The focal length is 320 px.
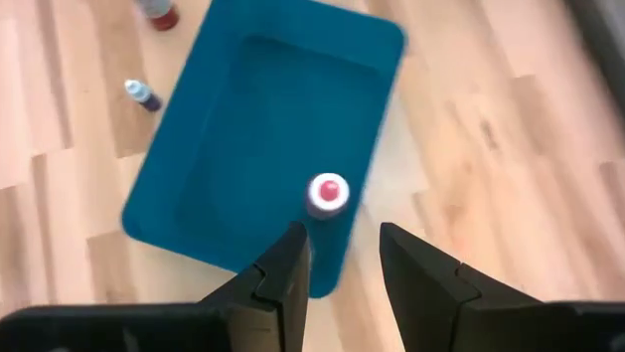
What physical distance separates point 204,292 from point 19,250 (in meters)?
0.193

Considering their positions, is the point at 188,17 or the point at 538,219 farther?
the point at 188,17

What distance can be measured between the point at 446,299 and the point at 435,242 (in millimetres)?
285

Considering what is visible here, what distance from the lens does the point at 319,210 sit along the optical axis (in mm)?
241

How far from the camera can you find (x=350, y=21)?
1.012 feet

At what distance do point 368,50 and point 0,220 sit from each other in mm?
416

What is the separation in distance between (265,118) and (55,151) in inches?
8.94

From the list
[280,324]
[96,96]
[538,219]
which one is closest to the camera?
[280,324]

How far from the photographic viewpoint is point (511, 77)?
36.0 centimetres

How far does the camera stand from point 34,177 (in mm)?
336

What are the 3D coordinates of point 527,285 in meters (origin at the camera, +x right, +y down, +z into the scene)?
(0.215, 0.110, 0.317)

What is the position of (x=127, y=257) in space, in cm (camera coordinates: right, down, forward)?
(-18.5, 8.1, 32.1)

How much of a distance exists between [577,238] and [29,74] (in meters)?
0.616

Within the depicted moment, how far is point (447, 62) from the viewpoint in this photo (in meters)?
0.363

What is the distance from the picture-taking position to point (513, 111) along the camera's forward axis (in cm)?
35.2

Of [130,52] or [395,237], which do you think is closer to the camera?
[395,237]

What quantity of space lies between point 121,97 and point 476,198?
39.7 centimetres

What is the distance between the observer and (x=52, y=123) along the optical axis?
13.69 inches

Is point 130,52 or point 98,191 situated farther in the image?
point 130,52

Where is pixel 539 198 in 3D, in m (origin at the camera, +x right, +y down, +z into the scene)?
(0.238, 0.023, 0.334)

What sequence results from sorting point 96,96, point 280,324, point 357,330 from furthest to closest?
point 96,96 → point 357,330 → point 280,324

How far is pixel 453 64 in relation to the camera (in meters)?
0.363

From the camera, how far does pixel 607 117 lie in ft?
1.151
